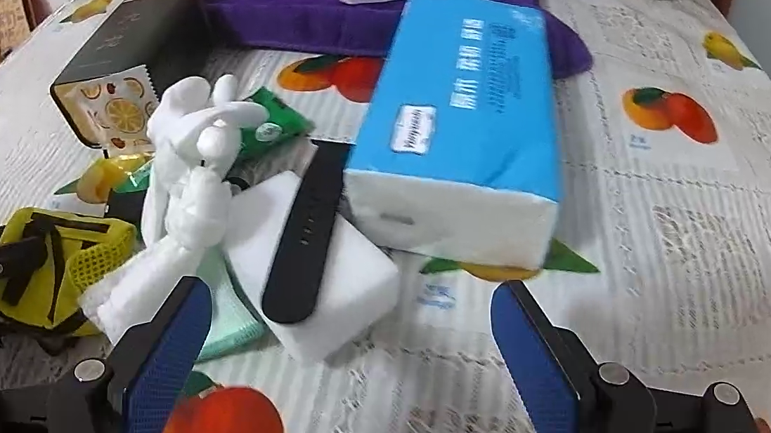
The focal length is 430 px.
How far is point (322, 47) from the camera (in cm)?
31.7
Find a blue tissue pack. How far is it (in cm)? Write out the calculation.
Location: (462, 128)
Opposite edges: (365, 112), (560, 147)
Apparent size = √((560 − 365)² + (147 − 112)²) = 198 px
True size ≈ 8.6 cm
Distance = focal length × true size ÷ apparent size = 430 × 8.6 ÷ 198 = 18.7 cm
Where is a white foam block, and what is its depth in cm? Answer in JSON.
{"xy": [335, 276], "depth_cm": 15.8}
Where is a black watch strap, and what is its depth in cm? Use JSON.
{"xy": [308, 231], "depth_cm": 17.1}
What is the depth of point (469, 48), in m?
0.211
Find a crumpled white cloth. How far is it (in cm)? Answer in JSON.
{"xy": [194, 142], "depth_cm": 20.0}
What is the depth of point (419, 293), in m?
0.188
